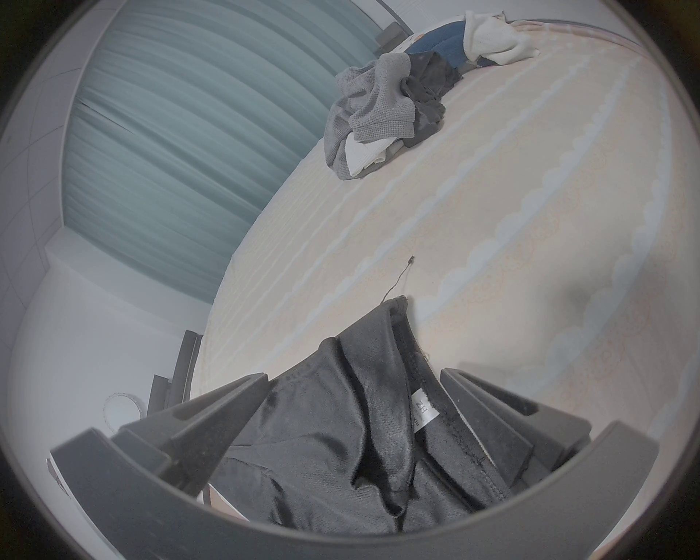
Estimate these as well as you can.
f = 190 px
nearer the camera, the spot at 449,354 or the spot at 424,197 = spot at 449,354
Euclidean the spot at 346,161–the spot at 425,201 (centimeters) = 19.8
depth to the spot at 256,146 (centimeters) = 114.4
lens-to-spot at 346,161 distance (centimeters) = 29.6
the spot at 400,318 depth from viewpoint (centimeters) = 12.8
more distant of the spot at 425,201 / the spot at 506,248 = spot at 425,201
